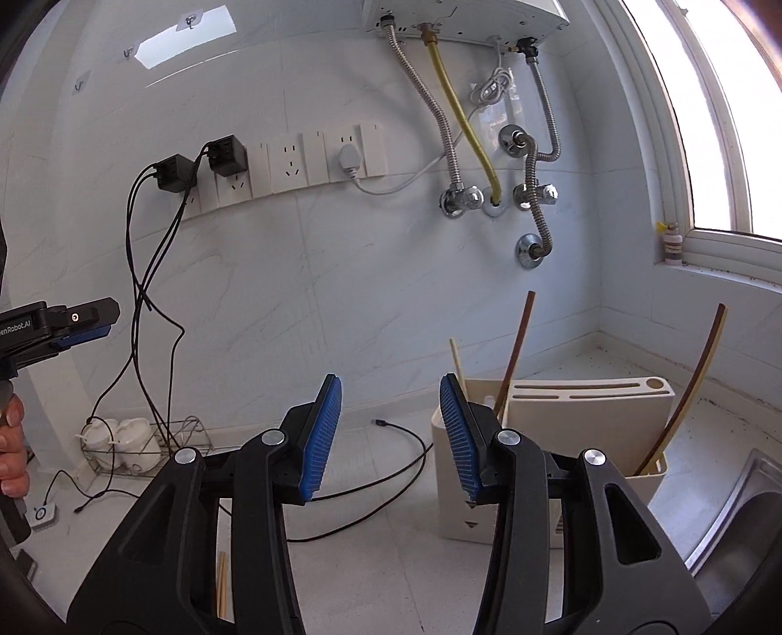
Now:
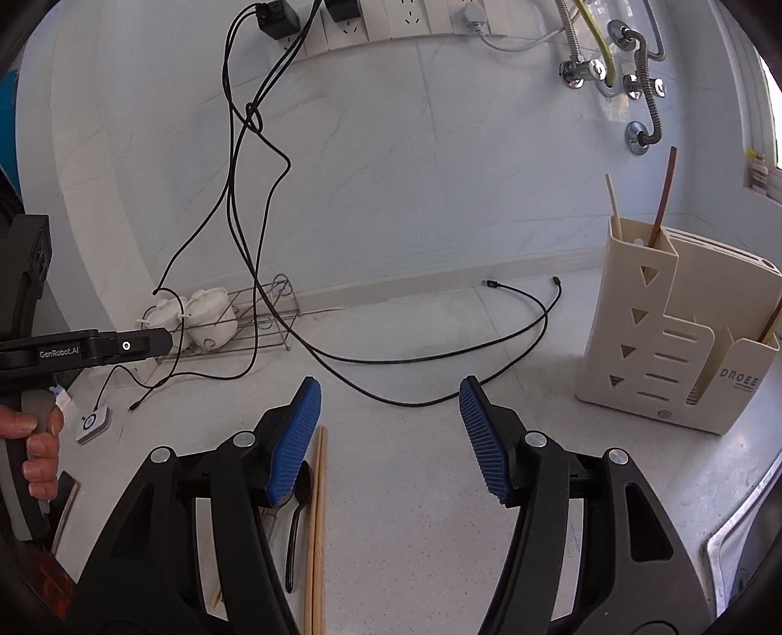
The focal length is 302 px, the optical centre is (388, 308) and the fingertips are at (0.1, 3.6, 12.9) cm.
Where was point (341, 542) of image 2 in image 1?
out of view
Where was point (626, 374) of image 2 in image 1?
[479, 520]
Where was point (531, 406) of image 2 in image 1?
[396, 544]
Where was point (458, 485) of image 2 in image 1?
[328, 606]
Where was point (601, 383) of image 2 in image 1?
[460, 526]
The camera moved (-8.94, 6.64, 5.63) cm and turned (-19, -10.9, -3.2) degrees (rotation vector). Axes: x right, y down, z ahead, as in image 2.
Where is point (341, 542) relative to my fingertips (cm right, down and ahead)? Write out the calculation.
Same point in image 1: out of view, so can't triangulate
Estimated depth ≈ 18.4 cm
Right of the camera ≈ -3.8 cm
Down from the camera ≈ 18.7 cm
From the fingertips = (right, down, depth) - fingertips = (-3.8, 18.7, 18.4) - (0.1, 3.6, 12.9) = (-3.9, 15.1, 5.5) cm
Between the fingers? no
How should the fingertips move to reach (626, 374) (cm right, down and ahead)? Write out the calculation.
Same point in image 1: (479, 520)
Lens distortion: too large to triangulate
Estimated depth ≈ 20.1 cm
Right of the camera ≈ 21.3 cm
Down from the camera ≈ 5.9 cm
From the fingertips = (right, down, depth) - fingertips = (21.3, 5.9, 20.1) - (0.1, 3.6, 12.9) = (21.2, 2.3, 7.2) cm
Between the fingers? no
